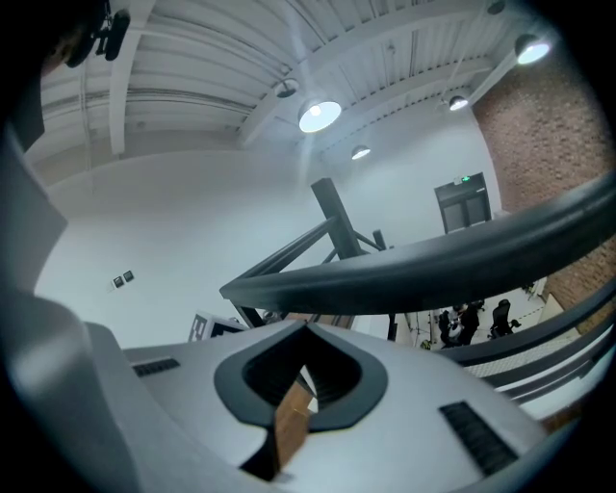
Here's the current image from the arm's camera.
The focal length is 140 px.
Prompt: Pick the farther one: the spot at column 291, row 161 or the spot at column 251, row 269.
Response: the spot at column 291, row 161

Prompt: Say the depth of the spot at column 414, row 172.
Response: approximately 3.83 m

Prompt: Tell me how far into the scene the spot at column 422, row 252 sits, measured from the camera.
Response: approximately 0.14 m

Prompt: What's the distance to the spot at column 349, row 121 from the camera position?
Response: approximately 2.86 m

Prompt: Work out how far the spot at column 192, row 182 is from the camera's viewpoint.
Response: approximately 1.46 m

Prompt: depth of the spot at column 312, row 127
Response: approximately 1.45 m

